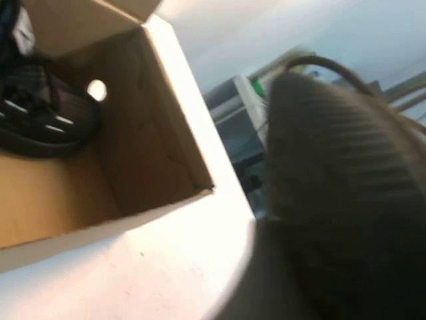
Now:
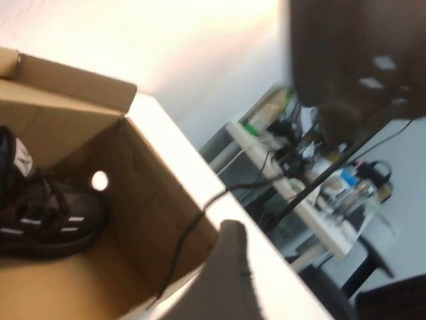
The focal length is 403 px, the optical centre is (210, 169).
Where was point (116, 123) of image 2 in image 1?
[131, 31]
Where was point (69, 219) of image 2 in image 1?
[56, 118]
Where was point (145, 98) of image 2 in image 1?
[162, 21]
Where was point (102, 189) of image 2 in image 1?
[97, 100]
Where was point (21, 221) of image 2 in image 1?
[7, 102]
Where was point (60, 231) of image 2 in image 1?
[45, 127]
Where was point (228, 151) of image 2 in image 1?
[230, 103]
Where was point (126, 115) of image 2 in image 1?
[143, 25]
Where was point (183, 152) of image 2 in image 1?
[187, 89]
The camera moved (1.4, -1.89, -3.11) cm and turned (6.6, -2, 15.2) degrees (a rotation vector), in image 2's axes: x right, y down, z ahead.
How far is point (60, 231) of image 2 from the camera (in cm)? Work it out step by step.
Match in image 1: (45, 127)
Lens distortion: small
Corrected for the turn = (45, 127) rotated by (-6.6, 2, -15.2) degrees = (62, 216)
Parallax in y = 216 - 231 = -15 px
Pixels from centre = 216 - 169 = 47 px
Depth = (focal length * move down - pixels from centre * move ahead) / parallax = (403 * (-1.89) - 47 * (-3.11)) / (-15) = (-761.67 - (-146.17)) / (-15) = -615.5 / (-15) = 41.0 cm
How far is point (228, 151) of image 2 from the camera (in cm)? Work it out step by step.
Match in image 1: (230, 103)
Lens distortion: small
Corrected for the turn = (230, 103) rotated by (-6.6, 2, -15.2) degrees = (232, 145)
Parallax in y = 145 - 151 = -6 px, too small to triangulate
Depth: about 155.3 cm
